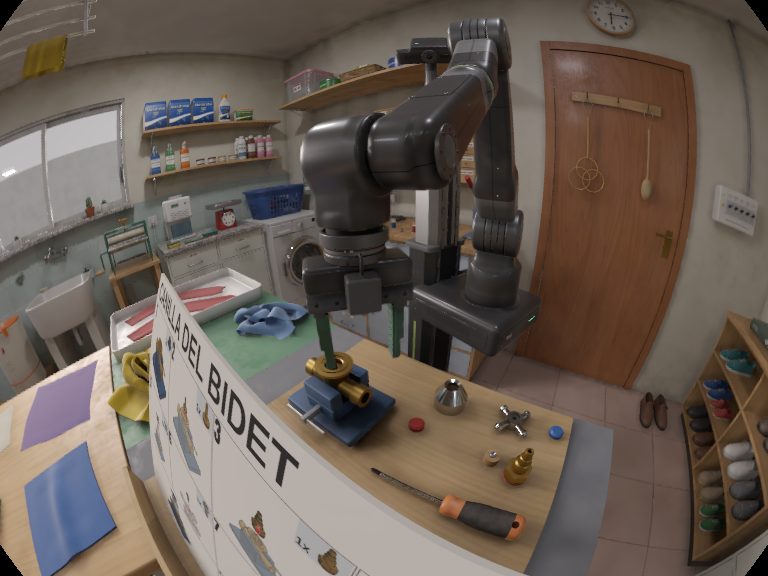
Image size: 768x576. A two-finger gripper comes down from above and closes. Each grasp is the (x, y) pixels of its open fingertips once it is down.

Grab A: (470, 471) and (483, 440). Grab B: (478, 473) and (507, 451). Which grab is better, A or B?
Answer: B

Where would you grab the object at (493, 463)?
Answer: [[479, 472], [500, 447]]

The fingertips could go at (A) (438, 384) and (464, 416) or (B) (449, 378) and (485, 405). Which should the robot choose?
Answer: A

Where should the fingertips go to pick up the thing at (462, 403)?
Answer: [[427, 396], [472, 403]]

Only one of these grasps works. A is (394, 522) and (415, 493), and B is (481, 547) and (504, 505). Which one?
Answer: B

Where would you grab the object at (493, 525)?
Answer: [[443, 532], [470, 492]]

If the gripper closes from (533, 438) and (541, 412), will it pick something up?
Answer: No

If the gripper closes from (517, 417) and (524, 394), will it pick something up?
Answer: No

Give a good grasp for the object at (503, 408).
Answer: [[496, 441], [532, 412]]

